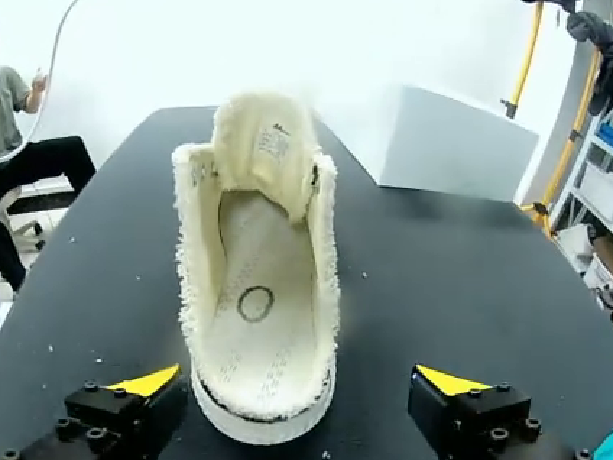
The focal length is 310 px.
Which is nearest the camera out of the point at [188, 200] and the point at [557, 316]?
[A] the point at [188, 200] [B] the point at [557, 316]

[A] the point at [188, 200]

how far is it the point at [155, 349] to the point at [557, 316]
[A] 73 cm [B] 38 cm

[B] 38 cm

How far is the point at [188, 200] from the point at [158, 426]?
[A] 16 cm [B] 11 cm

[B] 11 cm

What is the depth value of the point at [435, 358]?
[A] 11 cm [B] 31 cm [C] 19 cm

[C] 19 cm

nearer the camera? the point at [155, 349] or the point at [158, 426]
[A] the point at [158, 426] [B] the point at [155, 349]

[A] the point at [158, 426]

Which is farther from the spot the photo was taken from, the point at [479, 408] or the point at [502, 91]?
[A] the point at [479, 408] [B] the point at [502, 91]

[B] the point at [502, 91]

